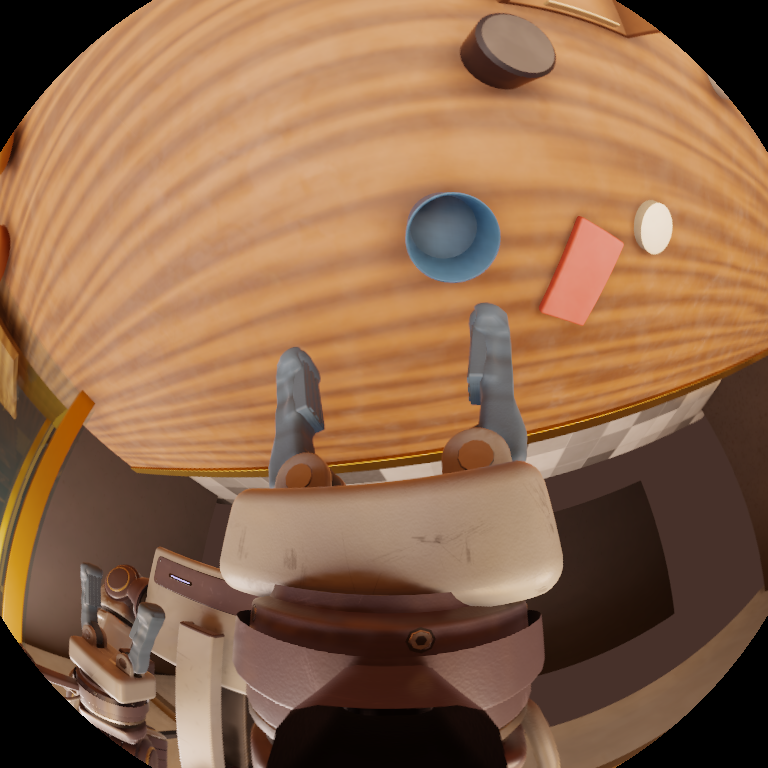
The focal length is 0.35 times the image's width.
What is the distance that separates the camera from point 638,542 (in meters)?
3.083

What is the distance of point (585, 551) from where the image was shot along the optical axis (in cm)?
355.3

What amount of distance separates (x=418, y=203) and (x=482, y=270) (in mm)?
80

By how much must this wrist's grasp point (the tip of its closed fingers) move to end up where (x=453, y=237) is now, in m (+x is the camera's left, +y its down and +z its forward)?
(-0.066, -0.123, 0.109)

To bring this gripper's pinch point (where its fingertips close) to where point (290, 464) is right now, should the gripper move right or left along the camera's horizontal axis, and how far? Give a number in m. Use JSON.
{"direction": "left", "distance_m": 0.031}

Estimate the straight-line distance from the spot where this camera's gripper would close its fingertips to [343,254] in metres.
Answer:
0.180

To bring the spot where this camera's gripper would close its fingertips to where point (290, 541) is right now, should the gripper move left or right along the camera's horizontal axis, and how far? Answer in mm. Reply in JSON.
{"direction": "left", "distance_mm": 21}

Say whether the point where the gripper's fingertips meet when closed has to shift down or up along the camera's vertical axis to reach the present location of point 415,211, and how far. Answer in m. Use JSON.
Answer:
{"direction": "up", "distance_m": 0.112}

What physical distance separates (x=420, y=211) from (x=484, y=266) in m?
0.079

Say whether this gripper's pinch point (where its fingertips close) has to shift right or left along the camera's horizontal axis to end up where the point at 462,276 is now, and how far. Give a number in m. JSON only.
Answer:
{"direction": "right", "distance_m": 0.068}

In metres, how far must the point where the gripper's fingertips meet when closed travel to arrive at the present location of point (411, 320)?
0.201

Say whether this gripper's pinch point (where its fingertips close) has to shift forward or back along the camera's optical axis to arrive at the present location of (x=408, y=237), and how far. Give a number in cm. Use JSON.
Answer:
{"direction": "forward", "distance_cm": 7.6}

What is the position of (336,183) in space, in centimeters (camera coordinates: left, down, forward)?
(4.4, -18.6, 20.0)

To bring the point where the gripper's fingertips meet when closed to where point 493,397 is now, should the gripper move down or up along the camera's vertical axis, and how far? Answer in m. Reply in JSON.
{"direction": "down", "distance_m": 0.023}

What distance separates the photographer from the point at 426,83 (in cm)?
12.6

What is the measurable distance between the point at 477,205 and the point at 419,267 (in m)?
0.076

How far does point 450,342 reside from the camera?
33.4cm

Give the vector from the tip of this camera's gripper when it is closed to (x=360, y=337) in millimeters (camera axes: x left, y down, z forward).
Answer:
(31, -39, 209)

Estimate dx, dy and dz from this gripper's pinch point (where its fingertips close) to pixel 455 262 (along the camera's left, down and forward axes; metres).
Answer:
(-0.067, -0.099, 0.116)

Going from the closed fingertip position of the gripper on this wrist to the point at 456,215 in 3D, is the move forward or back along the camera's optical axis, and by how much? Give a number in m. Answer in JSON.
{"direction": "forward", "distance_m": 0.093}
